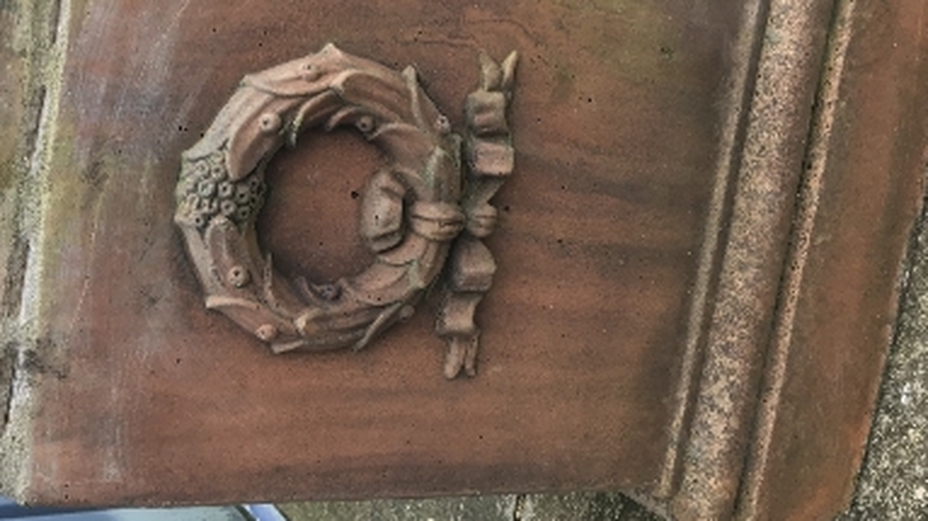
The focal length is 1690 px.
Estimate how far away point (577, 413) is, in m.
1.008
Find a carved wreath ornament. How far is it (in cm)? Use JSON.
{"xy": [393, 202], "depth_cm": 92.1}
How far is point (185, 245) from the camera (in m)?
0.896
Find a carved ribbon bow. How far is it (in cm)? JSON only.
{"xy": [478, 212], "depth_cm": 94.4}
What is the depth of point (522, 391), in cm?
99.1
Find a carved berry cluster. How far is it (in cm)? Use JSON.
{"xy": [216, 192], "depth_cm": 88.1}
